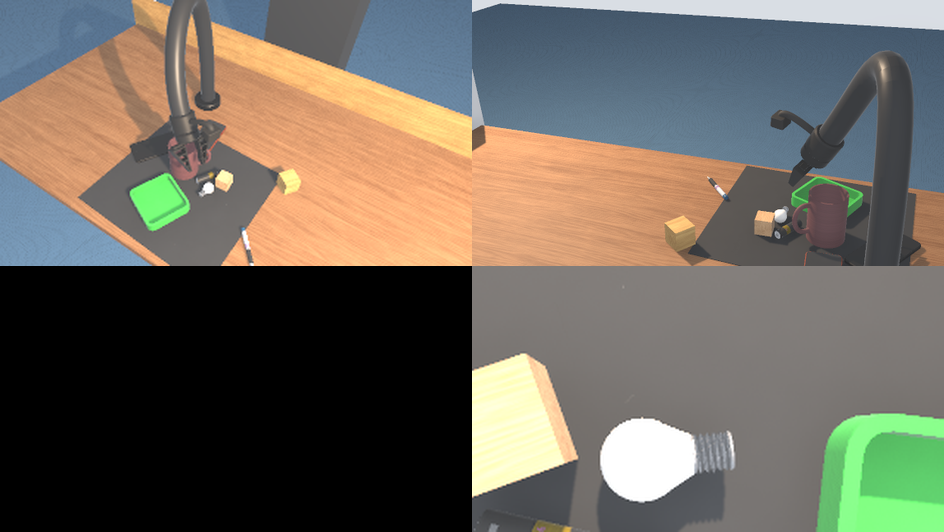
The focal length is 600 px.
What's the z-distance of the cube located at <493, 426> from the camera, in mm?

180

please estimate depth for the bulb located at <659, 456>
Report lengths in mm.

193

Point <813, 419> is how far from the camera, in mm?

226

Distance of point <839, 275> from the lens, in mm?

231

How far are point <559, 304> and the bulb located at <659, 456> from each other, in mm?

71

Depth comparison between point <645, 438> and point <748, 358>: which is farther?

point <748, 358>

So how far away from us is point <559, 304> in this picture, in mm?

220

Give the depth of point <839, 309> relative to the camera. Report lengths in mm.

230

